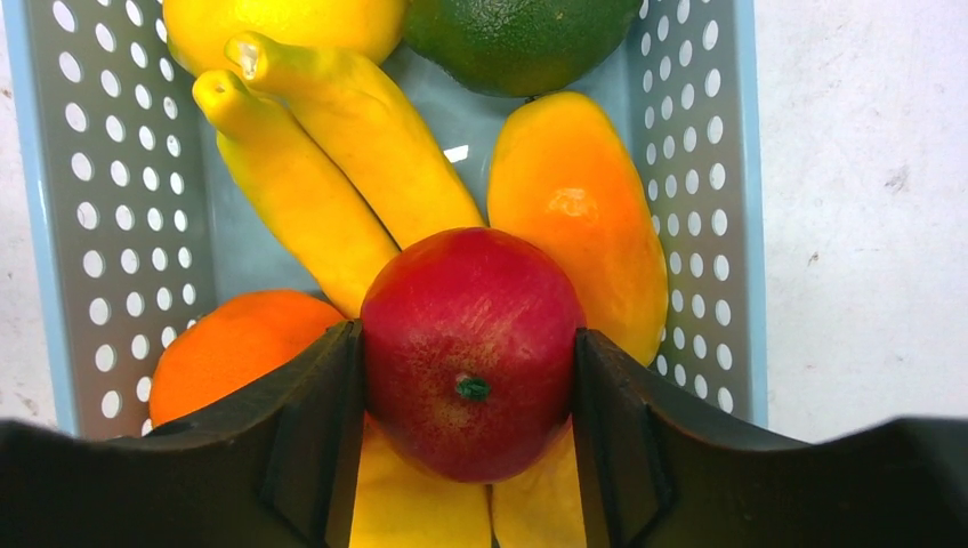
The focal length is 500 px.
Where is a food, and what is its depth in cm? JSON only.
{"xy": [472, 316], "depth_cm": 12.1}
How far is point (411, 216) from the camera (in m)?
0.183
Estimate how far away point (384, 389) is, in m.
0.126
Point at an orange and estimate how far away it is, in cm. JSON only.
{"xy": [257, 331], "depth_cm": 15.6}
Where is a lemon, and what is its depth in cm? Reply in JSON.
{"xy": [357, 25], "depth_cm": 17.2}
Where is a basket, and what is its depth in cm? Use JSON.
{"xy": [155, 244], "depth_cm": 18.0}
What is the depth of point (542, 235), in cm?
17.8
